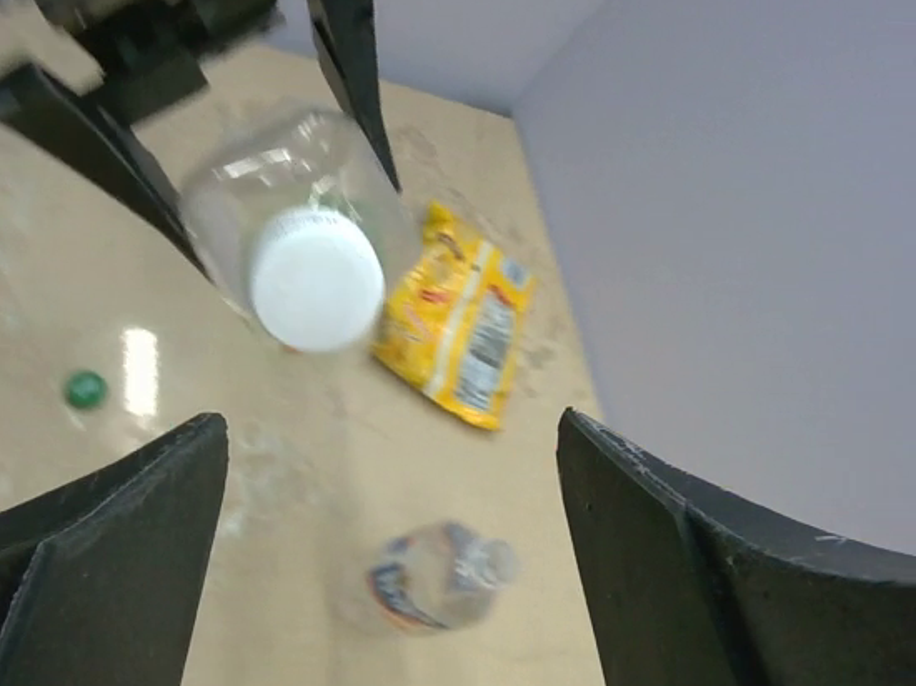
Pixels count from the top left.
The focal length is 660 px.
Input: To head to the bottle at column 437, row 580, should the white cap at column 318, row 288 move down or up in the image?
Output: down
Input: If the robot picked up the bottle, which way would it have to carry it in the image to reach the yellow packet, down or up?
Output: up
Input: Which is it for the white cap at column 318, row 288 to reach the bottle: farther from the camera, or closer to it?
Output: farther
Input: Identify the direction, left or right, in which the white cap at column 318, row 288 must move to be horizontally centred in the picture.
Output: right
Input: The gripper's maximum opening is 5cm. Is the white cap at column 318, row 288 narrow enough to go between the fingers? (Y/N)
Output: Y
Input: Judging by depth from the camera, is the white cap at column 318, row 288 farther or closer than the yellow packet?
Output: closer
